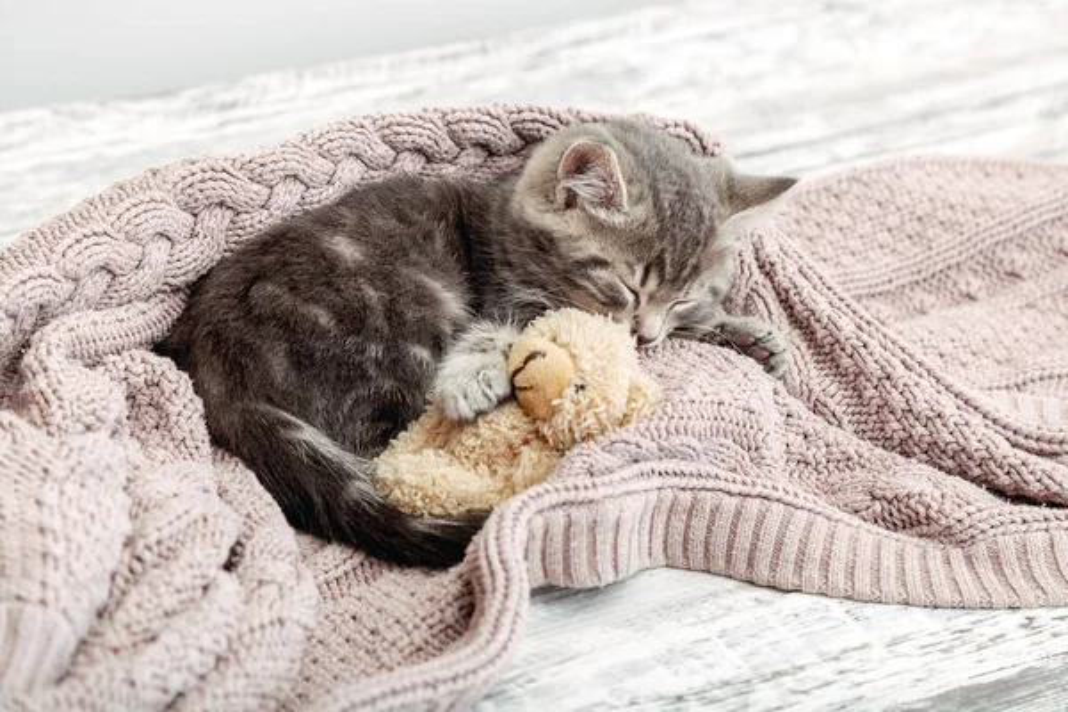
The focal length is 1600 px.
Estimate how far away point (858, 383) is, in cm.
55.6
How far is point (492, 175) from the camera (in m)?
0.598
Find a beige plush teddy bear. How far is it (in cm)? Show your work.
Location: (525, 428)
Edges: (394, 502), (632, 346)
Span in pixels = √((632 - 394)² + (502 - 346)²) = 285 px
Physical span ≈ 9.2 cm
Distance from the camera = focal length · physical span / span in pixels = 1600 · 9.2 / 285 = 51.6 cm
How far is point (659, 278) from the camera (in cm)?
55.8
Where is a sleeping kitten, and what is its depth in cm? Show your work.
Location: (449, 310)
Edges: (209, 417), (791, 182)
Span in pixels = √((791 - 209)² + (417 - 182)²) = 628 px
Physical span ≈ 21.4 cm
Distance from the camera = focal length · physical span / span in pixels = 1600 · 21.4 / 628 = 54.5 cm
